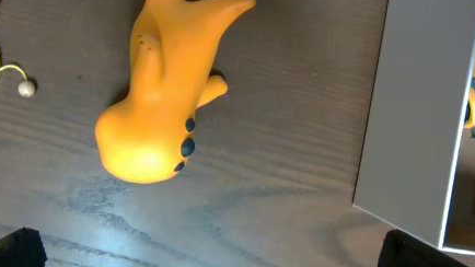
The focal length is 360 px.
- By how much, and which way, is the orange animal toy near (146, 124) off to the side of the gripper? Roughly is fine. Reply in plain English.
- From here, 4 centimeters left.
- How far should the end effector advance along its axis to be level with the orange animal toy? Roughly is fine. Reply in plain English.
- That'd be 13 centimeters.
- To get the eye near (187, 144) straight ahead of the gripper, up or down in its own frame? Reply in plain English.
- It's down.
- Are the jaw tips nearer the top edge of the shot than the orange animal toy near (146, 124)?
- No.
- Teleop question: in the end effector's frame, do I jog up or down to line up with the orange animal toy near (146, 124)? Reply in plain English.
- Move the gripper down.
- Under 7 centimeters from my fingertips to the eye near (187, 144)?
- no
